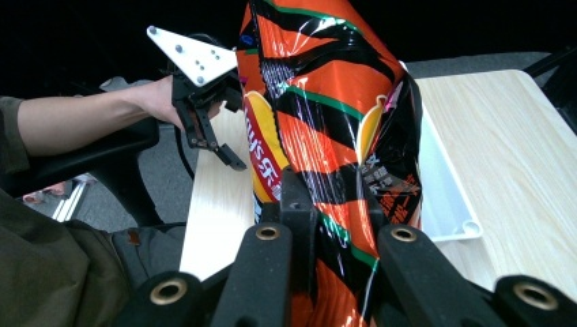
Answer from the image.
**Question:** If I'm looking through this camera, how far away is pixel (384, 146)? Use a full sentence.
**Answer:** Pixel (384, 146) is at a depth of 10.0 centimetres.

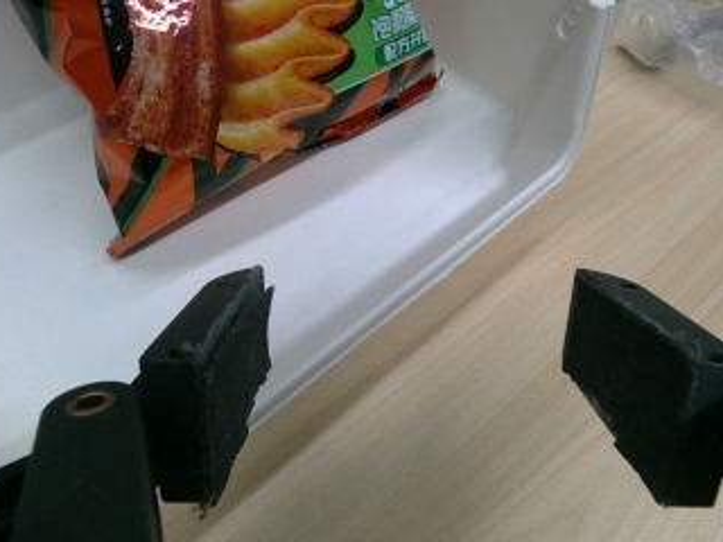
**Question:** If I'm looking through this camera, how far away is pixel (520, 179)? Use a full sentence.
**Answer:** Pixel (520, 179) is at a depth of 21.0 centimetres.

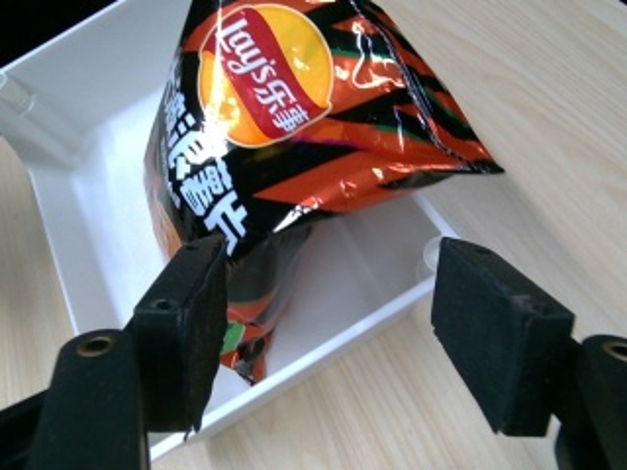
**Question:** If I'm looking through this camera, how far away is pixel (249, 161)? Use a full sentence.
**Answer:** Pixel (249, 161) is at a depth of 16.7 centimetres.

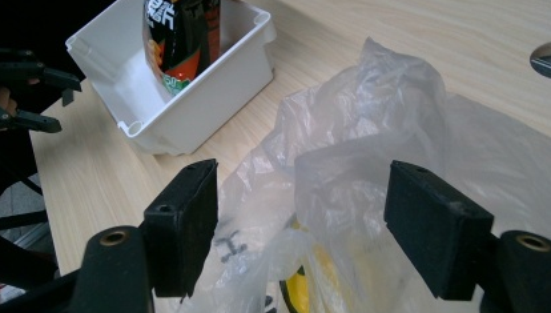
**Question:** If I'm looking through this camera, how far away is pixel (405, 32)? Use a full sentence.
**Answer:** Pixel (405, 32) is at a depth of 33.9 centimetres.

